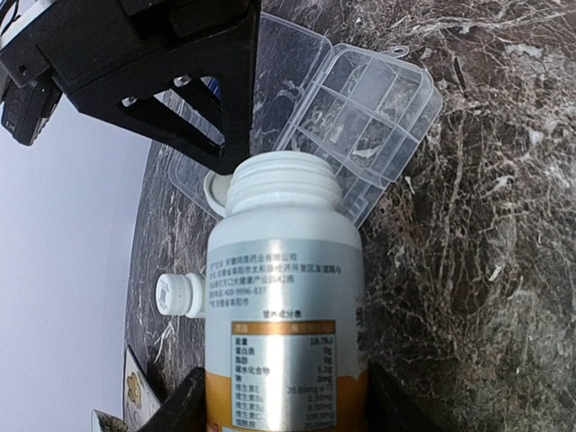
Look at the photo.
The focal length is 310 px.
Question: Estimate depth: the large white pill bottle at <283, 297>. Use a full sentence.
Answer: Seen from the camera, the large white pill bottle at <283, 297> lies at a depth of 0.07 m.

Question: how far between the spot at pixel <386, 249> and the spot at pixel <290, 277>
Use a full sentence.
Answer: From the spot at pixel <386, 249> to the spot at pixel <290, 277> it is 0.07 m.

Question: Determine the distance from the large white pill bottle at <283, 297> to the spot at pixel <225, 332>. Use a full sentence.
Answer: The 3D distance between the large white pill bottle at <283, 297> and the spot at pixel <225, 332> comes to 0.02 m.

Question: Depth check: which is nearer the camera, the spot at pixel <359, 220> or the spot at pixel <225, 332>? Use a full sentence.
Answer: Between the spot at pixel <359, 220> and the spot at pixel <225, 332>, the lens is nearest to the spot at pixel <225, 332>.

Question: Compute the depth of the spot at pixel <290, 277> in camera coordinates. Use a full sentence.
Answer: The estimated depth of the spot at pixel <290, 277> from the camera is 0.07 m.

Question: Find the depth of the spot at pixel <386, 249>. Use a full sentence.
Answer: From where the picture was taken, the spot at pixel <386, 249> is about 0.12 m away.

